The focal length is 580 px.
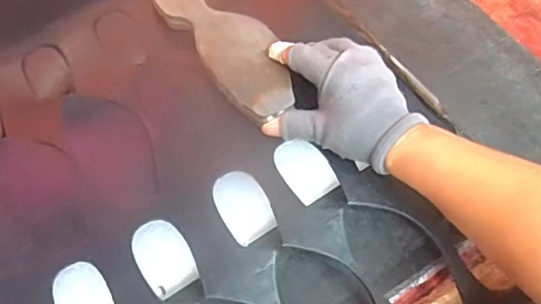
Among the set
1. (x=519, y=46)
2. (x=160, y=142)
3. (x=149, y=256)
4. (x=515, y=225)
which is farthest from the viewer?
(x=519, y=46)

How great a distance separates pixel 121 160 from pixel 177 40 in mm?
130

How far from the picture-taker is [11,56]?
0.529 meters

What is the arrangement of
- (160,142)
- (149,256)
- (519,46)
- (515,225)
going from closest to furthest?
1. (515,225)
2. (149,256)
3. (160,142)
4. (519,46)

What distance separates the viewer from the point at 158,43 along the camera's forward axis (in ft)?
1.749

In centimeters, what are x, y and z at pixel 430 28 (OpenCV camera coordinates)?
(15.9, -12.3, 58.6)

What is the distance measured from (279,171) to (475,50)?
0.243m

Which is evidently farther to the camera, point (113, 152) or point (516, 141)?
point (516, 141)

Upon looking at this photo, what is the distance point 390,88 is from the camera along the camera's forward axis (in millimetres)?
476

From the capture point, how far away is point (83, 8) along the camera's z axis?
55.6cm

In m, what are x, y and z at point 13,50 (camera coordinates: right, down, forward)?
(-0.240, -0.095, 0.532)

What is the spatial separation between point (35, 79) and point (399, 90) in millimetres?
320

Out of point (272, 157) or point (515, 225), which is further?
point (272, 157)

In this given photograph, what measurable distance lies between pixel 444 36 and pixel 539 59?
94 mm

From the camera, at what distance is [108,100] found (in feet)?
1.643

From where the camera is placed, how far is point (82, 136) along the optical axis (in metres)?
0.485

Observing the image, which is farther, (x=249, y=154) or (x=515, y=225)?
(x=249, y=154)

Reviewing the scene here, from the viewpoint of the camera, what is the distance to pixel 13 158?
1.565 ft

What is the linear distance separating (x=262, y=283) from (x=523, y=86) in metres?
0.312

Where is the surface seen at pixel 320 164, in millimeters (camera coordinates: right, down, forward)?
(41, 10, 478)

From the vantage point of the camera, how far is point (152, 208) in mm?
457

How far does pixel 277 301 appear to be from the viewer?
1.435 ft

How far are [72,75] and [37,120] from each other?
0.052 meters
